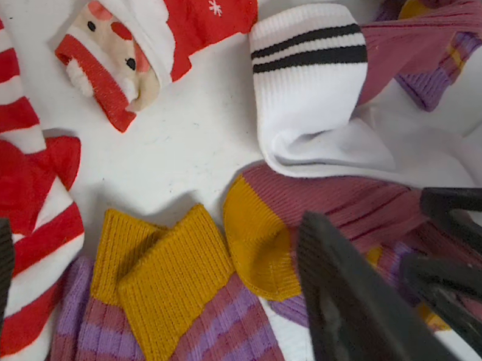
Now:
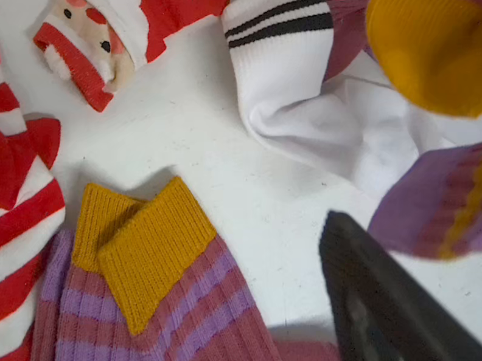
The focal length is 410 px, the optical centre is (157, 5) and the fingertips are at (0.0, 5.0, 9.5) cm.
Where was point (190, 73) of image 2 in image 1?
[215, 93]
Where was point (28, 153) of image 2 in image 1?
[47, 174]
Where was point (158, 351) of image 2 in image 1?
out of view
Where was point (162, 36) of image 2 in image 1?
[187, 54]
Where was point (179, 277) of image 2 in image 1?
[200, 312]
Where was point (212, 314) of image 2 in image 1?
[232, 352]
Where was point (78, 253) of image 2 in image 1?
[97, 284]
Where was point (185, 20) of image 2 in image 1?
[212, 38]
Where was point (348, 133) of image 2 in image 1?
[379, 161]
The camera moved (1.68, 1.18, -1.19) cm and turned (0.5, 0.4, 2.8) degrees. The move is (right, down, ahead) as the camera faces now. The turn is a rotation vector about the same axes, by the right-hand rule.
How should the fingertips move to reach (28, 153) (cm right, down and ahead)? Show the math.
Same point in image 1: (47, 174)
Lens distortion: small
Corrected for the turn = (47, 174) rotated by (-0.5, -0.4, -2.8) degrees = (52, 184)
Parallax in y = 184 − 153 = 31 px
Pixels from centre = 184 − 5 = 179 px
Depth = (focal length × move down − pixels from centre × move ahead) ÷ parallax = (410 × 1.18 − 179 × (-1.19)) ÷ 31 = (483.8 − (-213.01)) ÷ 31 = 696.81 ÷ 31 = 22.5 cm
Right of the camera ≈ -7.1 cm
Down from the camera ≈ 7.6 cm
From the fingertips = (right, down, depth) − fingertips = (-7.1, 7.6, 22.5) − (0.0, 5.0, 9.5) = (-7.1, 2.6, 13.0) cm
Would closing now pinch that exact spot? no
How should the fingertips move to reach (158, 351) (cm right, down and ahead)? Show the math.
Same point in image 1: out of view, so can't triangulate
Depth by eye ≈ 20.9 cm
Right of the camera ≈ 0.1 cm
Down from the camera ≈ 16.6 cm
From the fingertips = (right, down, depth) − fingertips = (0.1, 16.6, 20.9) − (0.0, 5.0, 9.5) = (0.1, 11.6, 11.4) cm
Would closing now pinch that exact spot? no
